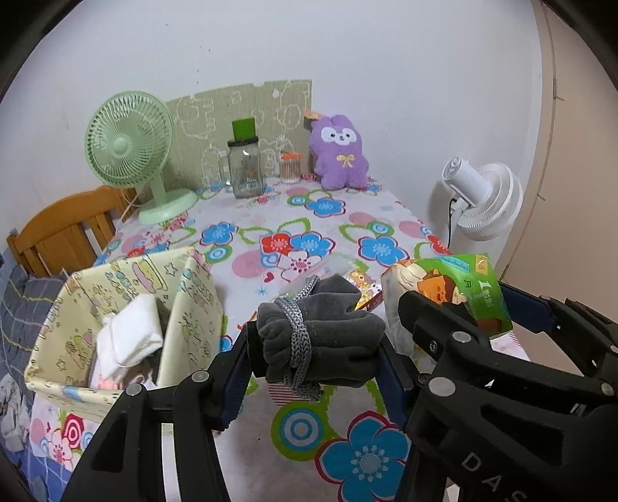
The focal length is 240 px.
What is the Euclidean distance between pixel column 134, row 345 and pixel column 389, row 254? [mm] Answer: 347 millimeters
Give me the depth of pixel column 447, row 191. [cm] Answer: 77.1 centimeters
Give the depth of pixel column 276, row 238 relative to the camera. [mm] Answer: 392 millimeters
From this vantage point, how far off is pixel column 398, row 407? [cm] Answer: 6.5 centimeters
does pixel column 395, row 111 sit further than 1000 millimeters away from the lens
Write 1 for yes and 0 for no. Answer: 0
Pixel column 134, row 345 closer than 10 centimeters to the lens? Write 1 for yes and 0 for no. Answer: 0
